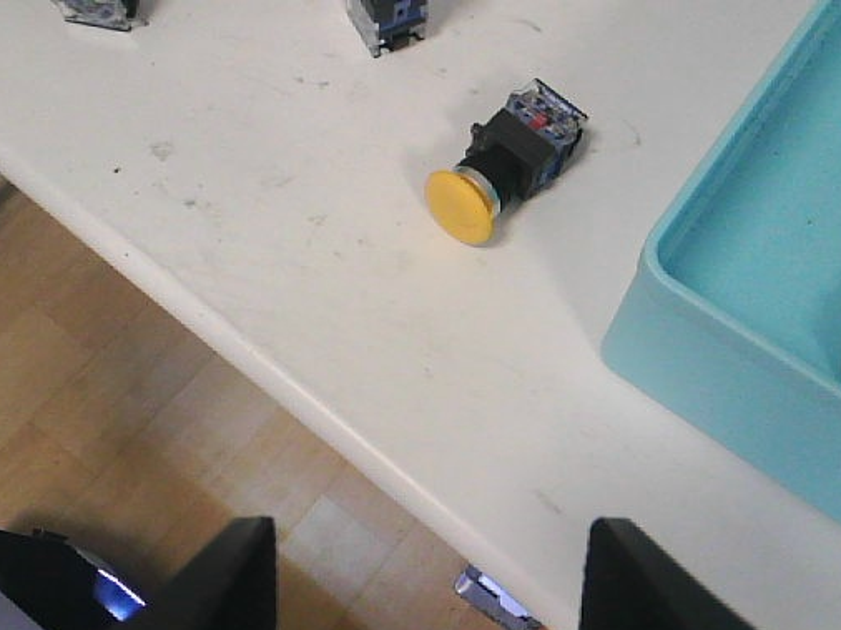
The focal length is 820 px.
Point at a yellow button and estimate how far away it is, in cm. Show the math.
Location: (457, 200)
Endpoints: (430, 176), (489, 234)
Size in pixels = sqrt((489 - 430)**2 + (234 - 176)**2) = 83 px
Actual size ~ 3.7 cm
Distance = focal length * actual size / size in pixels = 820 * 3.7 / 83 = 36.6 cm
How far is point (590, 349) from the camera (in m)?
0.38
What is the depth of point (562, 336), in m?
0.38
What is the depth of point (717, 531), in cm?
35.6
